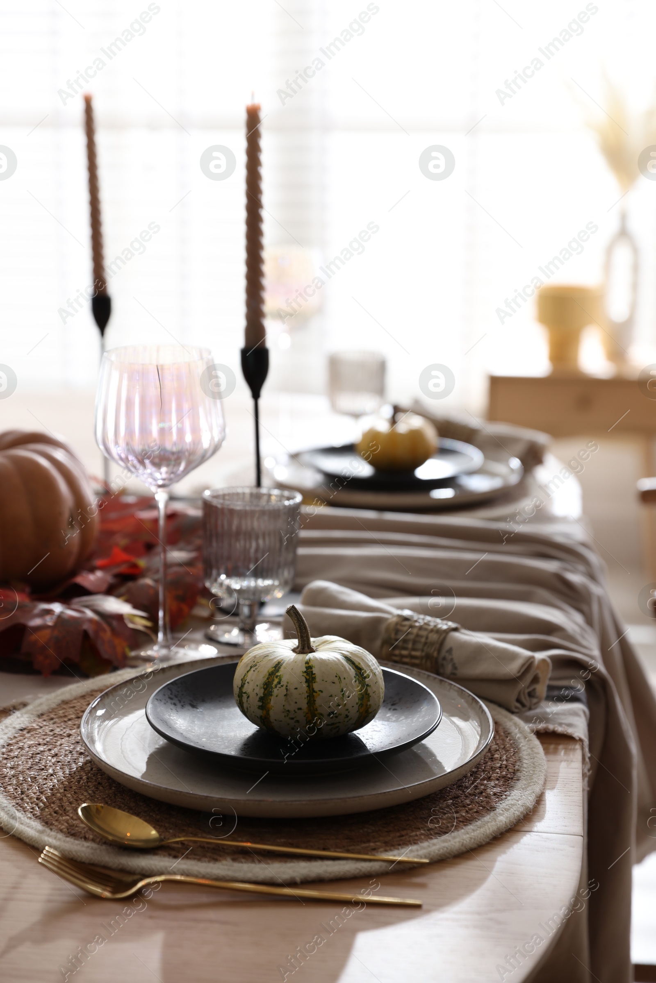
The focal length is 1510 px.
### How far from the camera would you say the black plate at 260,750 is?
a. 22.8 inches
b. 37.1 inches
b

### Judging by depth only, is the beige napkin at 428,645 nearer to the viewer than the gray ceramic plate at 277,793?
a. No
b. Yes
a

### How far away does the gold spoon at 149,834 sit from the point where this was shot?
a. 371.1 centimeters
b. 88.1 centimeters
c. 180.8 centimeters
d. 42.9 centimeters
b

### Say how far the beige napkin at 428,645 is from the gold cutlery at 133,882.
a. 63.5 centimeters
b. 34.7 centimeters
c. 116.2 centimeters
b

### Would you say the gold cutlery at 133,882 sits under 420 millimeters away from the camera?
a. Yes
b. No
b

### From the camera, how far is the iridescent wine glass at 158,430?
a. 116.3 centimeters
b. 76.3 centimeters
a

